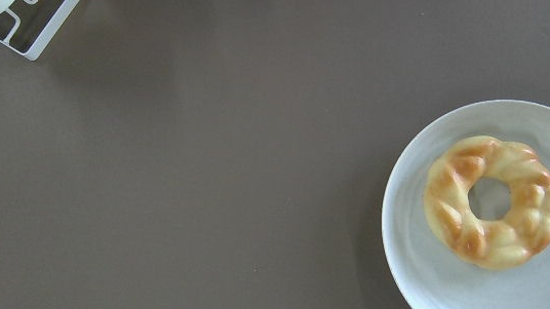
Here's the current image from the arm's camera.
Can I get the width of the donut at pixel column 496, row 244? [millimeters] 98 millimeters
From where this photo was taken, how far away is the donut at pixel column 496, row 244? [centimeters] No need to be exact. 36 centimeters
